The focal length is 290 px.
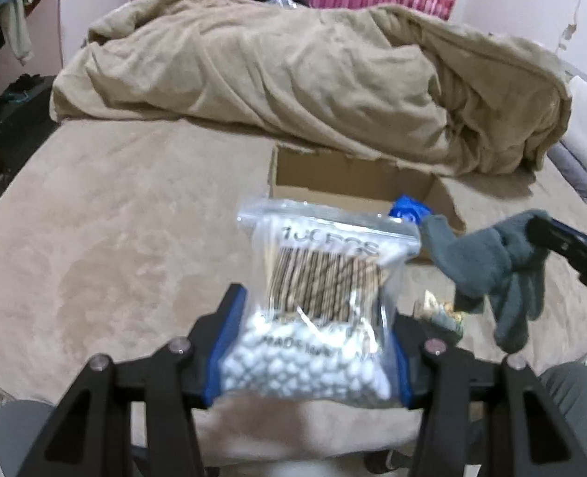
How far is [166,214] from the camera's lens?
0.343 metres

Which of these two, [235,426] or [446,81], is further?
[446,81]

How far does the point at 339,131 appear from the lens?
476 mm

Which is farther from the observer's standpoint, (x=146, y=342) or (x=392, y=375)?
(x=146, y=342)

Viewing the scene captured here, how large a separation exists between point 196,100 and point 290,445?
53.3cm

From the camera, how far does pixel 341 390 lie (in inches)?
2.97

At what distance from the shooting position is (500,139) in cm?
47.5

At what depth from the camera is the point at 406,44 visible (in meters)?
0.493

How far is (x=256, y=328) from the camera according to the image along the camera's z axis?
0.084 m

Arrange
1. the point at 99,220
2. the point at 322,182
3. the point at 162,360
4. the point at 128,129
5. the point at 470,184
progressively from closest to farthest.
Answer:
the point at 162,360, the point at 99,220, the point at 322,182, the point at 128,129, the point at 470,184

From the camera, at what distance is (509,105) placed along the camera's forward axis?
0.381 meters

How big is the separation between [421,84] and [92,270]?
0.576 meters

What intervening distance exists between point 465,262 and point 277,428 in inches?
8.59

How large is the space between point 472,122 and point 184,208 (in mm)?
566

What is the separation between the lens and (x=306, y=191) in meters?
0.405

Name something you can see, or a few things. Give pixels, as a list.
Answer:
- small packet [441,313]

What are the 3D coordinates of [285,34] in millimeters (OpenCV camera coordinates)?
(-21, -420, 483)

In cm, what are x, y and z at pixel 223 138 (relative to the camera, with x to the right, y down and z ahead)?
(-12.6, -17.6, 47.5)
